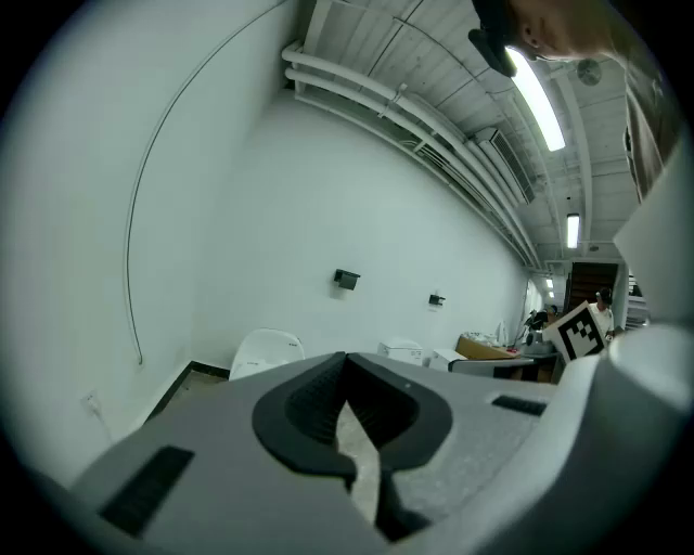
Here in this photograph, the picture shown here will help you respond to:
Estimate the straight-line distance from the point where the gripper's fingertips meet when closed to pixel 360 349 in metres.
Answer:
1.488

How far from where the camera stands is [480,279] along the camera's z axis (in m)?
2.156

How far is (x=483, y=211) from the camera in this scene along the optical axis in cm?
210.9

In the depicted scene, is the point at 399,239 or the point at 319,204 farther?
the point at 399,239

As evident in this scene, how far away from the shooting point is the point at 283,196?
116.0 centimetres

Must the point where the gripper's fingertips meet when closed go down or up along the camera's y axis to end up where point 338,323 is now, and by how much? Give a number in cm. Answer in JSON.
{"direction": "down", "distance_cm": 35.8}

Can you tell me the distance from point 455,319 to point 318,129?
8.919 feet

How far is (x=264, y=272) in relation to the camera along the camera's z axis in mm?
1141

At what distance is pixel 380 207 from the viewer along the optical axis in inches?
57.31

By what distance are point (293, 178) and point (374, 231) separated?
82.7 cm

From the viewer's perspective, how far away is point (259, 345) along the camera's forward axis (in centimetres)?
86.9

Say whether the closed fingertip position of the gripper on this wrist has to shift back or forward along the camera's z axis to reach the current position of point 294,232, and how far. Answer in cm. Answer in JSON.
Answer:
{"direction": "forward", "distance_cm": 109.5}

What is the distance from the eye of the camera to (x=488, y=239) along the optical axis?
223.7 cm

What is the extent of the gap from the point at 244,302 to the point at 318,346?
0.685 meters

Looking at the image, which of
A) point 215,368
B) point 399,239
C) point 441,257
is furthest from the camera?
point 441,257

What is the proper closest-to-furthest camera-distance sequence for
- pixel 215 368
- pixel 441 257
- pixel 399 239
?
pixel 215 368
pixel 399 239
pixel 441 257

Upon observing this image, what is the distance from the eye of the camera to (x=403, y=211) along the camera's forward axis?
5.111ft

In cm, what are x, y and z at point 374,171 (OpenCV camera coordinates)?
(27.9, -100.6, 142.5)

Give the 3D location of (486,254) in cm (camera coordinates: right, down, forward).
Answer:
(230.8, -34.8, 220.5)

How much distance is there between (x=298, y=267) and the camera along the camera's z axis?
4.031ft

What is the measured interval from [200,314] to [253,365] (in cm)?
65.3

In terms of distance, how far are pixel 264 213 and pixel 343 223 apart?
0.633 m

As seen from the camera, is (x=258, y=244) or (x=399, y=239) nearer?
(x=258, y=244)

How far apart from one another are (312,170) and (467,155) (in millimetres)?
1632

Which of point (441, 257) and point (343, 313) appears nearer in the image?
point (343, 313)

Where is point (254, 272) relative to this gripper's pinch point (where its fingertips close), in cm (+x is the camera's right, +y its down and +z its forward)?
(-68.1, -7.3, 100.6)

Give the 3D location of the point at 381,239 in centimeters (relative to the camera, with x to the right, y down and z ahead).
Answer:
(32.4, -33.4, 146.9)
